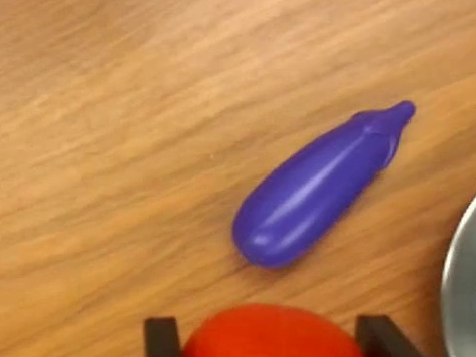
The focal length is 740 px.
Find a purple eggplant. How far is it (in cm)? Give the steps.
Position in the image: (303, 197)
Edges: (244, 256), (396, 104)
Apparent size = sqrt((396 - 244)^2 + (256 - 104)^2) = 215 px
Real size: about 8.8 cm
Distance = focal length * real size / apparent size = 740 * 8.8 / 215 = 30.3 cm
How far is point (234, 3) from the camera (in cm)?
30.7
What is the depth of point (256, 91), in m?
0.309
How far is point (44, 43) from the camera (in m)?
0.313
